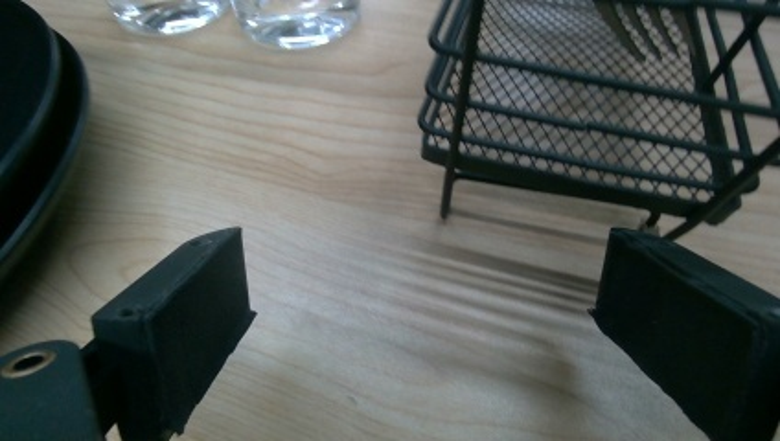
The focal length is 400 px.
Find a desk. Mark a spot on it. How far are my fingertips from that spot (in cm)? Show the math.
Where the fingertips would meet: pixel (420, 250), depth ≈ 11.2 cm
Desk: pixel (368, 276), depth ≈ 12.3 cm
Ahead = object depth − fingertip depth = 12.3 − 11.2 = 1.1 cm
Right of the fingertips ≈ -1.5 cm
Down from the fingertips ≈ 0.9 cm
Total distance = √(ahead² + right² + down²) = √(1.1² + (-1.5)² + 0.9²) = 2.1 cm
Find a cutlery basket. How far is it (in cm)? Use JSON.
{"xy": [587, 111], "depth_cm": 16.4}
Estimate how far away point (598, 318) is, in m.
0.091
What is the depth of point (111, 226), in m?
0.137
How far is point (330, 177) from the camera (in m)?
0.147
